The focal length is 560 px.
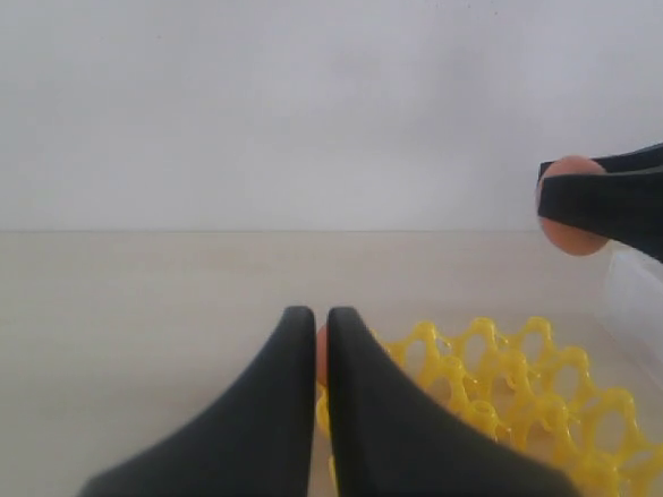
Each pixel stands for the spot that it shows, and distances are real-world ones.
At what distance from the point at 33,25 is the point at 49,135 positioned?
0.394ft

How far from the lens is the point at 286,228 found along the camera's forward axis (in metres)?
0.713

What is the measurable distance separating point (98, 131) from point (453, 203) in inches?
17.44

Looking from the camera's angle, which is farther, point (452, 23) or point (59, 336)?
point (452, 23)

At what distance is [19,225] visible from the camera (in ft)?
2.221

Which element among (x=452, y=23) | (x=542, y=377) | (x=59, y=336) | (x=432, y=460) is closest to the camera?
(x=432, y=460)

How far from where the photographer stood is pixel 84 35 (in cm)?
57.5

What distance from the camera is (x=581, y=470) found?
341mm

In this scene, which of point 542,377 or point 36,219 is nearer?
point 542,377

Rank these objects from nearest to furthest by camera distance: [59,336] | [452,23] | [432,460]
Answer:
[432,460]
[59,336]
[452,23]

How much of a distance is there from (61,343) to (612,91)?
25.72 inches

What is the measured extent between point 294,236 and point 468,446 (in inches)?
25.19

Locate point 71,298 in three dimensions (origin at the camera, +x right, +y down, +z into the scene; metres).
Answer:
(-0.254, 0.048, 0.551)

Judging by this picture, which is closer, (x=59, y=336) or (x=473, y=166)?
(x=59, y=336)

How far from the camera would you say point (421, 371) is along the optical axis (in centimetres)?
42.2

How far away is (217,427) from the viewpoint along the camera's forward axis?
72mm

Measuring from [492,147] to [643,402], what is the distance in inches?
13.97

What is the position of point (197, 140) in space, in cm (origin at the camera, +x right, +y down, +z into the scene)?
(-15.6, -12.6, 64.5)

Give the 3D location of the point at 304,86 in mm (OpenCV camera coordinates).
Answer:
(-31, -184, 624)

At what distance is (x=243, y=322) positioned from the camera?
0.519 meters

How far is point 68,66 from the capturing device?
59.0cm

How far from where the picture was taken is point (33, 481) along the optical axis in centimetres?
36.6

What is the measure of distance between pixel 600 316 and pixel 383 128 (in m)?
0.308
